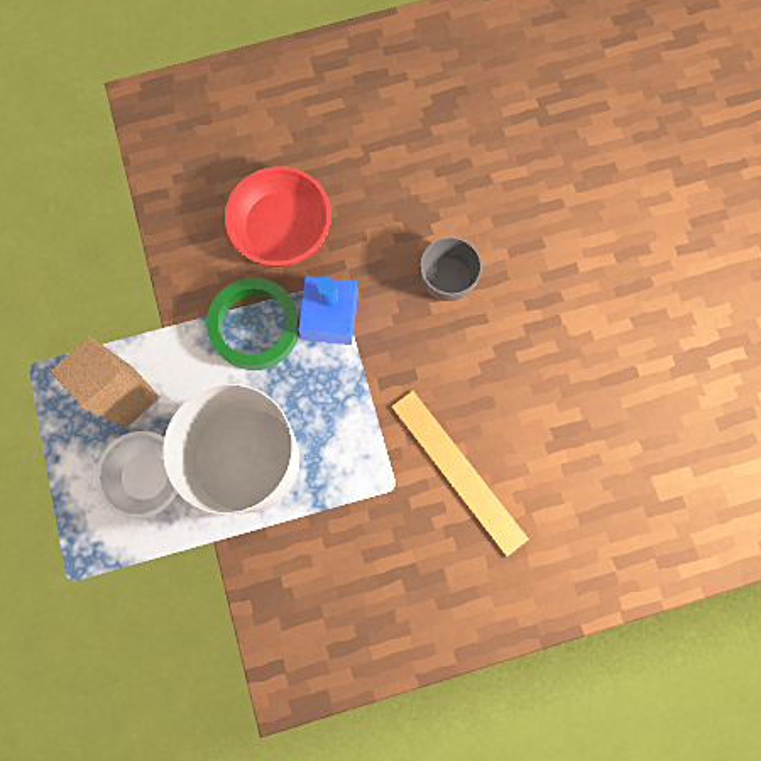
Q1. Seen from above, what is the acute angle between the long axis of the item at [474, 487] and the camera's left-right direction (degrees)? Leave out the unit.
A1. 53

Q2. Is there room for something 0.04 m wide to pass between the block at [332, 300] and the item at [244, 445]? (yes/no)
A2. Yes.

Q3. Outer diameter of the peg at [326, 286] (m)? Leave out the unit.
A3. 0.02

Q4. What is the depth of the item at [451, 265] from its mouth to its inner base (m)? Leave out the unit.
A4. 0.04

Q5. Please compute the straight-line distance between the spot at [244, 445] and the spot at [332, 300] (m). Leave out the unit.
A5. 0.19

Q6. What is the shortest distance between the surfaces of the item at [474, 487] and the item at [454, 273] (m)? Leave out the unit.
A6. 0.11

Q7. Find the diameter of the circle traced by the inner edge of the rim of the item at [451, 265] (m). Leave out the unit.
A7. 0.06

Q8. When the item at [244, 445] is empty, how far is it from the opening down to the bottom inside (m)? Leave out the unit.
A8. 0.11

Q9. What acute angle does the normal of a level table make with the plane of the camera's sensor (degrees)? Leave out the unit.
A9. 78

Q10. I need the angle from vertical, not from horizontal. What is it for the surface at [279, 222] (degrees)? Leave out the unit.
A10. 90

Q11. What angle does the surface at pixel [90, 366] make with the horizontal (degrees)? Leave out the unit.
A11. 0

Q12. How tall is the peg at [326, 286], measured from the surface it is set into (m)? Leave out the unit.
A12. 0.04

